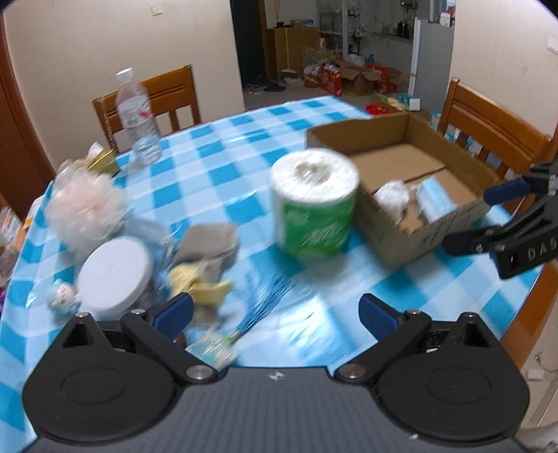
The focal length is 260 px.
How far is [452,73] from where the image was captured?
4.024 ft

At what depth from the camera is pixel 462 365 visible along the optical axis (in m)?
0.052

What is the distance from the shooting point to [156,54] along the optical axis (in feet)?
4.738

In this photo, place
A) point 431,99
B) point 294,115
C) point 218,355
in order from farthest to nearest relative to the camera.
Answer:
point 431,99
point 294,115
point 218,355

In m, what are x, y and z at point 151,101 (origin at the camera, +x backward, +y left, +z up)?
(-0.775, 0.452, 0.479)

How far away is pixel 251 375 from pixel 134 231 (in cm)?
31.1

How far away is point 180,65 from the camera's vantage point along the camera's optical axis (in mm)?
1594

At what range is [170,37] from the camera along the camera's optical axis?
1.398 meters

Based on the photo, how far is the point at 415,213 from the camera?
1.137 feet

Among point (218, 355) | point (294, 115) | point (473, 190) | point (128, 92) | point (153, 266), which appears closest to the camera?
point (218, 355)

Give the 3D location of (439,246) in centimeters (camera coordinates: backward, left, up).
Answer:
(-31.6, -23.1, -1.8)

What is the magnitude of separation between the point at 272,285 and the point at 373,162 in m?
0.296

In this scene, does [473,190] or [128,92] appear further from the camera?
[128,92]

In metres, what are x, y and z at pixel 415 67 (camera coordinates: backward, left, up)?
(-1.679, -1.212, 1.459)

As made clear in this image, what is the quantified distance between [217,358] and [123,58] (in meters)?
2.086

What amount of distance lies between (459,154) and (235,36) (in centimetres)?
386.8

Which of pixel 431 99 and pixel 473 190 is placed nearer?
pixel 473 190

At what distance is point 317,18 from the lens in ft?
9.864

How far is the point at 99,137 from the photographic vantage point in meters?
1.651

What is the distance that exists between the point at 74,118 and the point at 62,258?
1.867 metres

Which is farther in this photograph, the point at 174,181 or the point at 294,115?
the point at 294,115

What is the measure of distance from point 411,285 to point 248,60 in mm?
4053

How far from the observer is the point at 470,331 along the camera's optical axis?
73 millimetres
